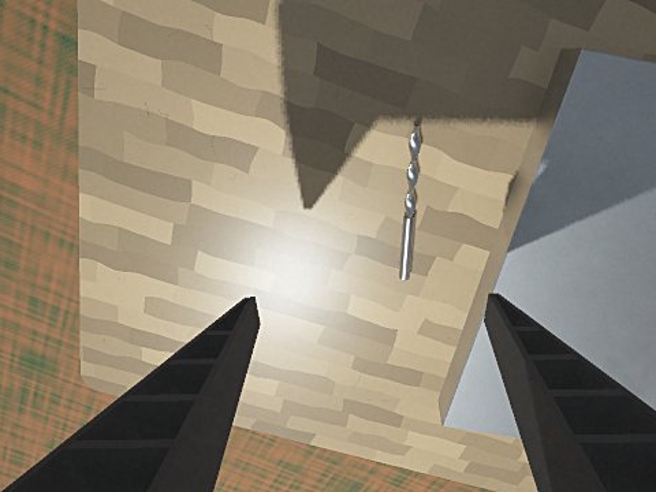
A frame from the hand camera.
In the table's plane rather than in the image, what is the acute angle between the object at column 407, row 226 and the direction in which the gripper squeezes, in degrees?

87 degrees

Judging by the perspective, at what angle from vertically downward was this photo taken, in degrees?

27 degrees

